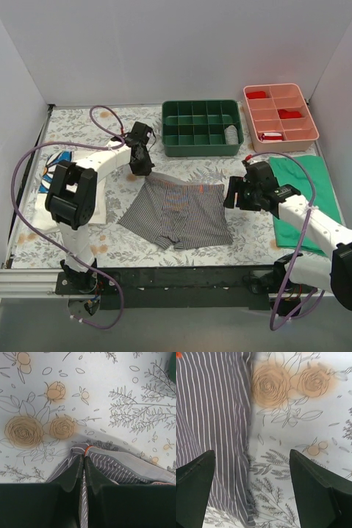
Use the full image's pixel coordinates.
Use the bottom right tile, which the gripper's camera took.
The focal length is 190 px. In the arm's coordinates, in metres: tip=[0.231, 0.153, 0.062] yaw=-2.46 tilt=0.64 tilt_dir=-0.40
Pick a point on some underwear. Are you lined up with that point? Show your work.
Underwear: pixel (197, 400)
Where the gripper would land if lowered straight down: (268, 434)
Gap right in the image ≈ -0.085 m
Gap up in the image ≈ 0.032 m
Image right, in the arm's axes = (cos(yaw), sin(yaw)) = (cos(-2.46), sin(-2.46)) = (-0.777, -0.630)
Image up, in the arm's axes = (-sin(yaw), cos(yaw)) = (0.630, -0.777)
Move = gap right × image right + gap up × image up = -0.085 × (-0.777, -0.630) + 0.032 × (0.630, -0.777) = (0.086, 0.029) m
Target = tip + move = (0.231, 0.153) + (0.086, 0.029) = (0.317, 0.182) m
Distance to move = √(0.086² + 0.029²) = 0.091 m
Lined up (within 0.02 m)? 0.091 ≥ 0.02, so no
